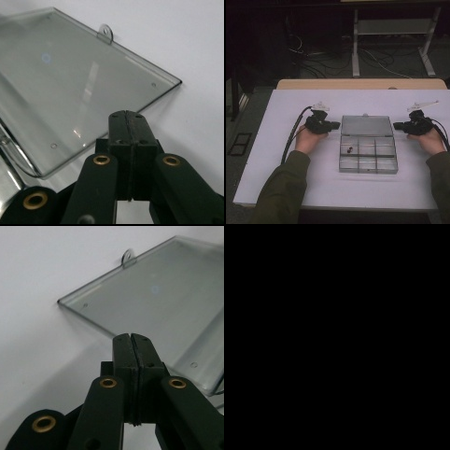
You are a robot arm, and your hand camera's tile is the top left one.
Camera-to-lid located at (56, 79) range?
about 0.184 m
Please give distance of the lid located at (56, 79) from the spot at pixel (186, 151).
about 0.124 m
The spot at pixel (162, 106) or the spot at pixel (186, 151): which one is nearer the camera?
the spot at pixel (186, 151)
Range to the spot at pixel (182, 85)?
about 0.164 m
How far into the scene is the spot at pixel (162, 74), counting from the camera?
about 0.172 m
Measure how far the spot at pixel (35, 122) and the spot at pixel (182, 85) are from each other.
about 0.122 m
